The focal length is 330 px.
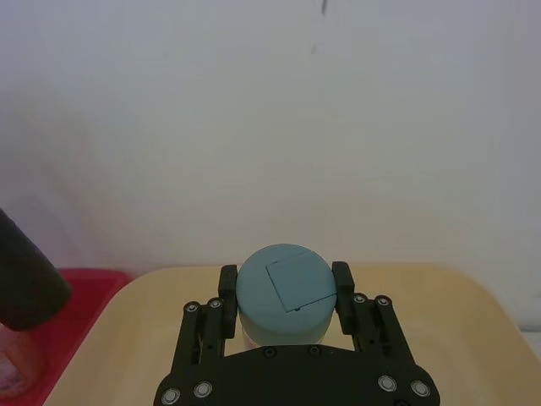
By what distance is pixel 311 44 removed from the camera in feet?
0.79

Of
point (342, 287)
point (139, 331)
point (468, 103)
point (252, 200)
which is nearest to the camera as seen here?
point (342, 287)

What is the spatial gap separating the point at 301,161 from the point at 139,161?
0.486 ft

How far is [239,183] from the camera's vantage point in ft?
1.01

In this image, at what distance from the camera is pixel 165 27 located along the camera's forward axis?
244 millimetres

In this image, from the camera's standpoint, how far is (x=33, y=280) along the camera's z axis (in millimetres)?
222

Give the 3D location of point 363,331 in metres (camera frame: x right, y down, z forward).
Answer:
(0.038, 0.053, 0.138)

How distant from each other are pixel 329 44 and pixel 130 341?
1.072 ft

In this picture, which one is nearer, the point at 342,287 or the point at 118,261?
the point at 342,287

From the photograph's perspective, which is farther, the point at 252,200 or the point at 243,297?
the point at 252,200

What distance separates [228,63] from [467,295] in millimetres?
306

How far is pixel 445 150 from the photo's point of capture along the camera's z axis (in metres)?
0.27

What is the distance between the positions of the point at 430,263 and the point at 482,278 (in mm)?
60

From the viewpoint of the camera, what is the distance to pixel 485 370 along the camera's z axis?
30.2 centimetres

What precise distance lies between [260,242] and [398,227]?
0.446ft

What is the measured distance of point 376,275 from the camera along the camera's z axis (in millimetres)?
337

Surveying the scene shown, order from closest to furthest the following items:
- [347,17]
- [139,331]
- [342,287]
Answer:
[342,287] → [347,17] → [139,331]

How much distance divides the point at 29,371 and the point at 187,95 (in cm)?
30.5

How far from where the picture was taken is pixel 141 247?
35.7 centimetres

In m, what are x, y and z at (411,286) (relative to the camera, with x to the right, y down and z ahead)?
(0.143, 0.085, 0.340)

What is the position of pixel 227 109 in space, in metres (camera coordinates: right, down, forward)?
(-0.036, -0.077, 0.272)

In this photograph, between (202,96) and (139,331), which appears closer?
(202,96)

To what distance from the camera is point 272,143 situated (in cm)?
28.4
